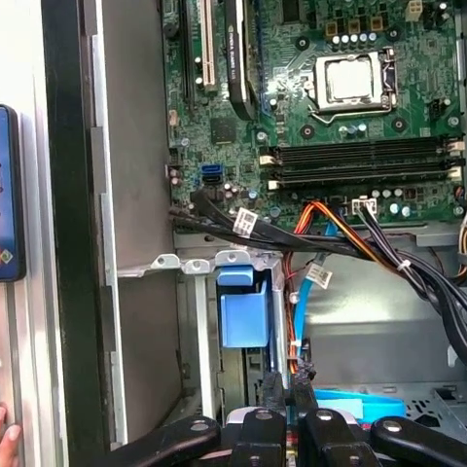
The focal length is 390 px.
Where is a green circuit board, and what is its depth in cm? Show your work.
Position in the image: (208, 133)
Edge pixels: (168, 114), (461, 114)
Apparent span = 461 − 168 = 293 px
True span ≈ 24.4 cm
Depth = focal length × true span / apparent span = 390 × 24.4 / 293 = 32.5 cm
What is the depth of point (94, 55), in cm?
18.3
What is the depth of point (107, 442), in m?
0.181
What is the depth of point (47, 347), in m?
0.371
